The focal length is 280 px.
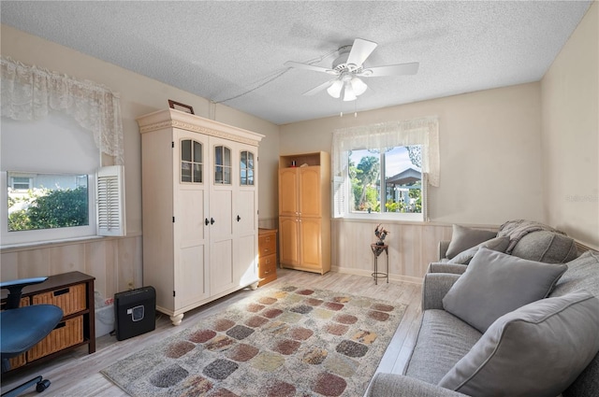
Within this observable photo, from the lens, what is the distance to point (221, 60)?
2.64m

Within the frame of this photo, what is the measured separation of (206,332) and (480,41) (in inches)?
136

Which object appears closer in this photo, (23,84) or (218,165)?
(23,84)

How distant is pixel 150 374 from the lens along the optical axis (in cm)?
191

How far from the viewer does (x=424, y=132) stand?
12.3 ft

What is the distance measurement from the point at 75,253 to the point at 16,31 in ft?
6.00

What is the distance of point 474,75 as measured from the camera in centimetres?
299

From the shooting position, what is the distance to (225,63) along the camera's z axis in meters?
2.70

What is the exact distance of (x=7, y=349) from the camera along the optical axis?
1.43m

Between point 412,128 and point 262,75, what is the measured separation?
218 cm

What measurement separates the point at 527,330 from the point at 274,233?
351cm

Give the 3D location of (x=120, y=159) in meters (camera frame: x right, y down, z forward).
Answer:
(-1.76, -0.39, 2.72)

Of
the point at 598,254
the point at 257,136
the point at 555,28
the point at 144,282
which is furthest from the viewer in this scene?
the point at 257,136

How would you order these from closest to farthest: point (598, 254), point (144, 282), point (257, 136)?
point (598, 254)
point (144, 282)
point (257, 136)

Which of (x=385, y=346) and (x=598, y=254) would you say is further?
(x=385, y=346)

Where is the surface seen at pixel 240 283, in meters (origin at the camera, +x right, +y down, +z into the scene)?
(-0.73, 1.05, 3.41)

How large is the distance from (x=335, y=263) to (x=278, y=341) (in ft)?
7.60

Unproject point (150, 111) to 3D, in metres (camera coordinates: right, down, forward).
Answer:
(-1.65, -0.96, 3.05)

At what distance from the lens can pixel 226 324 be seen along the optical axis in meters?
2.64

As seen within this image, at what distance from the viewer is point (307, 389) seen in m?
1.77

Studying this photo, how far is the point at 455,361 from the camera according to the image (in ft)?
3.98

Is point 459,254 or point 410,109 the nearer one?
point 459,254

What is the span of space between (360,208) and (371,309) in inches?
69.6
